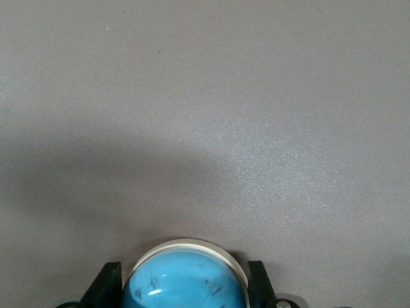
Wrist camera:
How far apart are pixel (215, 83) and the blue bell seen at (190, 293) in real space, point to point? It's about 10.2 cm.
What is the distance between the camera and the blue bell seen at (190, 293)? 12.8 cm.
distance camera pixel (76, 150) It's 15.9 cm away.
Estimate the camera's range to pixel (54, 87). About 16.0 cm.
What's the distance to pixel (215, 83) from the camera position? Its depth is about 16.6 cm.
